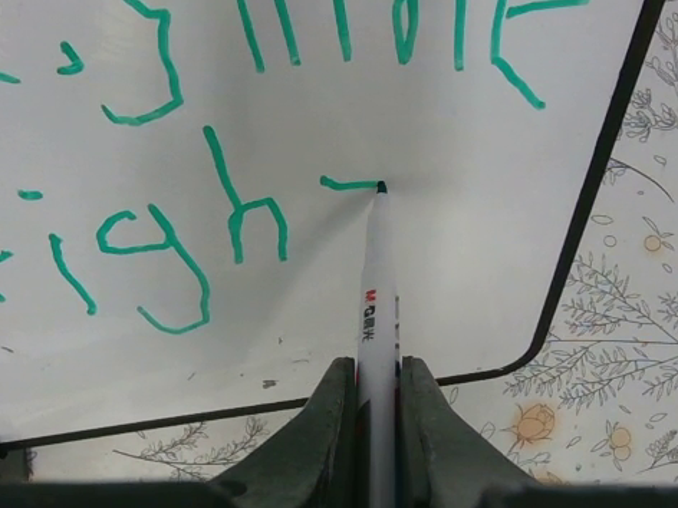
| the whiteboard near [457, 276] camera range | 0.219 meters. |
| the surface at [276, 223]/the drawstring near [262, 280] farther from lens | Not in view. |
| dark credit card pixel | Not visible. |
| the surface at [338, 86] depth | 0.161 meters. |
| camera range to the surface at [592, 425] | 0.290 meters. |
